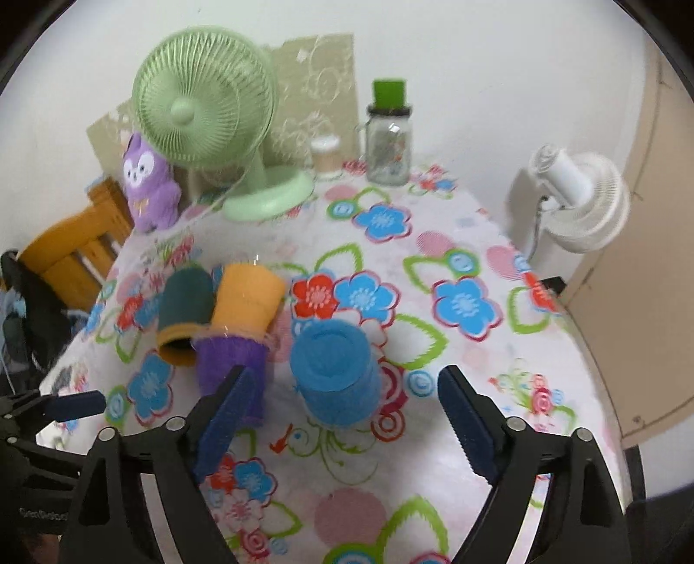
**Question:** Which is at less depth: pixel (x=135, y=297) or pixel (x=418, y=478)? Tell me briefly.
**Answer:** Should be pixel (x=418, y=478).

**Question:** I need the actual distance from pixel (x=293, y=116) to pixel (x=135, y=297), not the on-screen one. Give it in centimeters. Tell me briefly.
**Answer:** Looks like 43.5 cm.

**Question:** Is the camera closer to pixel (x=293, y=116) than to pixel (x=525, y=402)? Answer yes or no.
**Answer:** no

